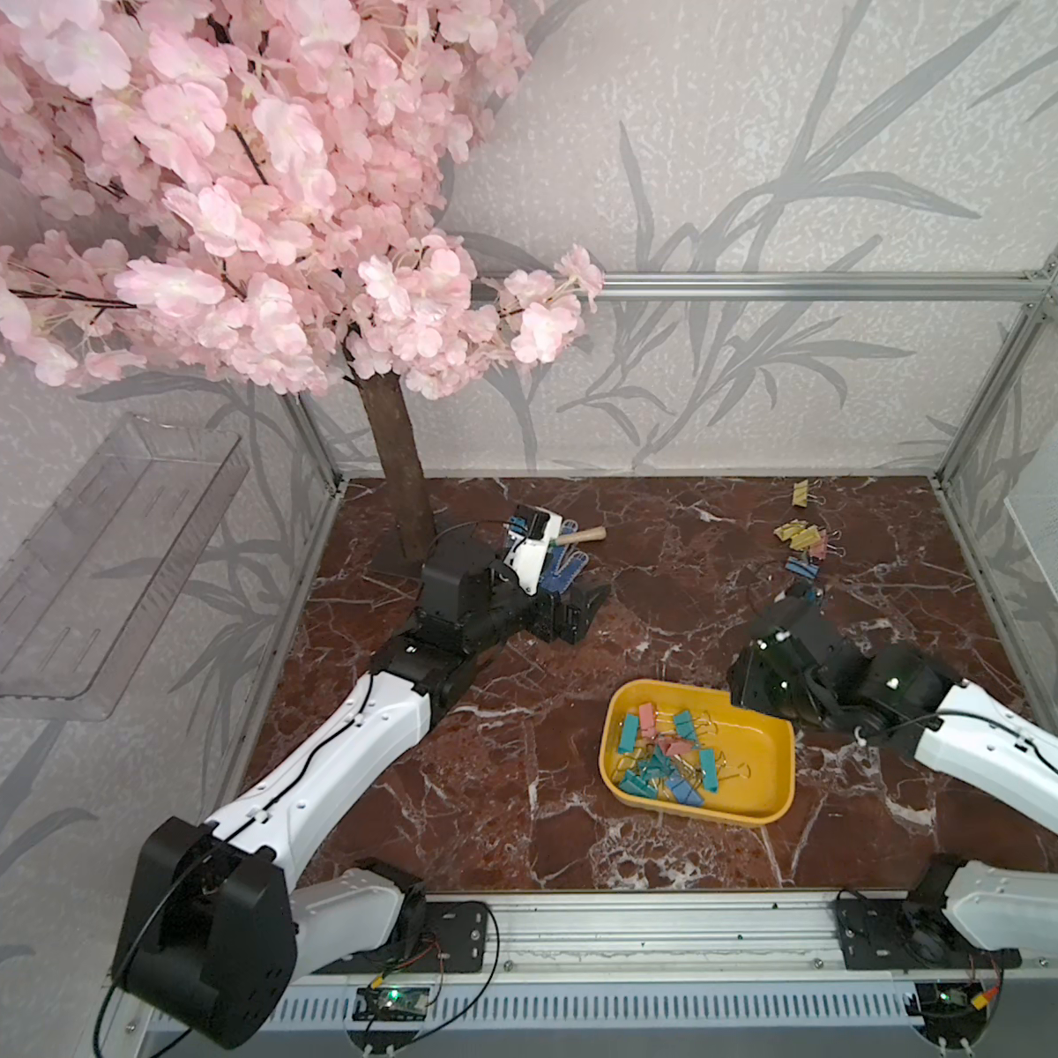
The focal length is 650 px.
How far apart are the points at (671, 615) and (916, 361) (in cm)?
59.7
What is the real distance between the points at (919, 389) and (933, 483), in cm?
20.7
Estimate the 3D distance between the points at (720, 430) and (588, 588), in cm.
59.7
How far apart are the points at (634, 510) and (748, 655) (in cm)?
53.1
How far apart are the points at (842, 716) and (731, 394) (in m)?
0.73
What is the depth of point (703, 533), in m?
1.15
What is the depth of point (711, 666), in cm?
98.1
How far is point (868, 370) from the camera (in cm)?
111.0
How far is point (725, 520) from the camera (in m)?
1.17
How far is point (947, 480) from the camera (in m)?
1.26
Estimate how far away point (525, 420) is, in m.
1.18
